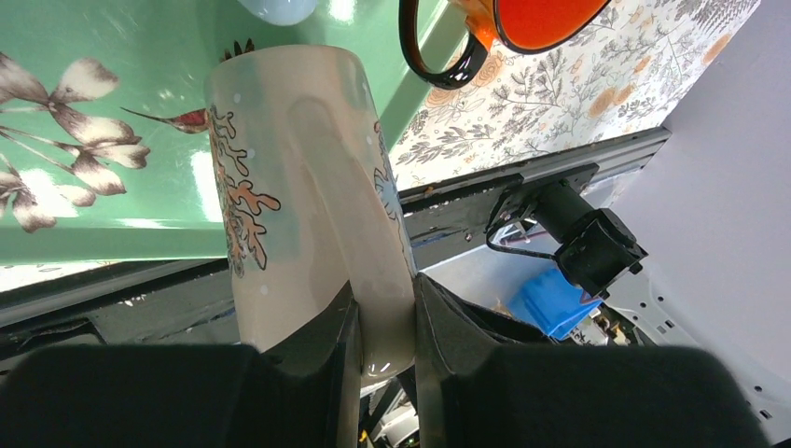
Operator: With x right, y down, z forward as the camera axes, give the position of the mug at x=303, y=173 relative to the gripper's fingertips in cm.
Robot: [-3.2, -3.9, -0.5]
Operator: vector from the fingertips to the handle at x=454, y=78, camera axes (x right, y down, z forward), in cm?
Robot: [2.8, -8.6, 3.2]
